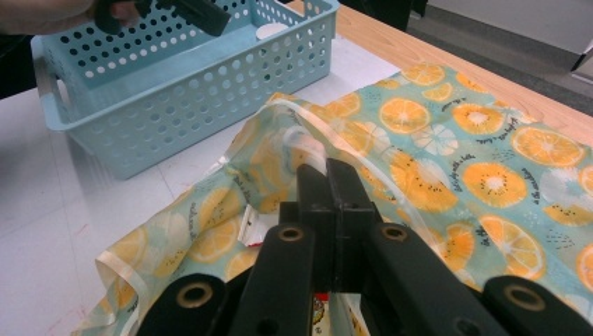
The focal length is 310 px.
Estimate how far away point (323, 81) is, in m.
0.376
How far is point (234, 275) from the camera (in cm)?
22.8
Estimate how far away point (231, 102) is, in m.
0.316
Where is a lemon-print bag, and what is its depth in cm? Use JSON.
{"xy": [474, 177], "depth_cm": 26.0}
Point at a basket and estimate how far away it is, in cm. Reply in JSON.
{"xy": [196, 94], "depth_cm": 28.5}
